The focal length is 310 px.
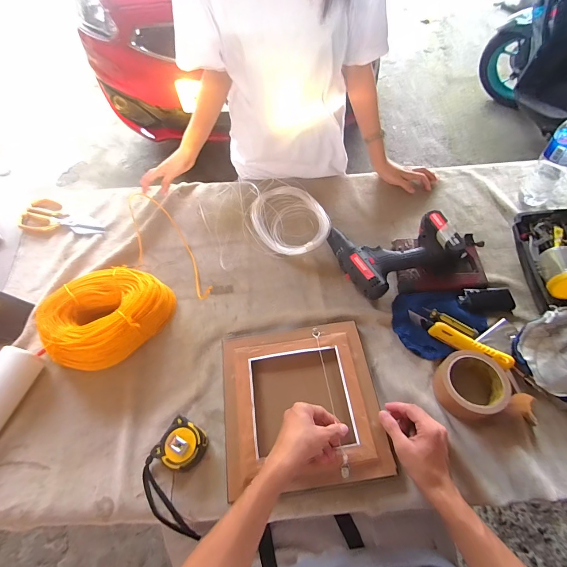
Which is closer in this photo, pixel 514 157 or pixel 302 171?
pixel 302 171

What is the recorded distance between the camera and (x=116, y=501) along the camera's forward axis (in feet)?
1.541

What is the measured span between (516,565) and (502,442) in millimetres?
152

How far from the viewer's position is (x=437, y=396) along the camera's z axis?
20.58 inches

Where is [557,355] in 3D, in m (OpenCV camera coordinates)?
(0.436, 0.115, 0.499)

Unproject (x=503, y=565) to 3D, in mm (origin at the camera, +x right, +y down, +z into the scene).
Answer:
(251, 321, 358)

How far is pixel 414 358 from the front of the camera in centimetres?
56.0

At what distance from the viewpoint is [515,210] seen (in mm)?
719

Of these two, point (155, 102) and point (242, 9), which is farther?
point (155, 102)

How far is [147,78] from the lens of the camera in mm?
1660

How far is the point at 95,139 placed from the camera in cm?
231.6

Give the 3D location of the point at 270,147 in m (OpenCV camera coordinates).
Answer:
(-0.029, -0.316, 0.725)

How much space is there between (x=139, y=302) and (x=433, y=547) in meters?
0.597

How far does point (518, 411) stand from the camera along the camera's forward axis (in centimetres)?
48.3

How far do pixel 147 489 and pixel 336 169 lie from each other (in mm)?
783

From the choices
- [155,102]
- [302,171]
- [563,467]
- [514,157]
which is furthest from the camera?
[514,157]

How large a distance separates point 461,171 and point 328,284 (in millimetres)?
483

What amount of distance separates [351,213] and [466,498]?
0.574m

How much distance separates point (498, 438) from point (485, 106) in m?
2.585

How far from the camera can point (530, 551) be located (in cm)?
95.5

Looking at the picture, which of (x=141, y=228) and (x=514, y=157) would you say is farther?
(x=514, y=157)

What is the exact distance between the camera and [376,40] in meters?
0.624

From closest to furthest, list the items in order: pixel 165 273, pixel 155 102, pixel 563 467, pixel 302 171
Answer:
pixel 563 467 < pixel 165 273 < pixel 302 171 < pixel 155 102
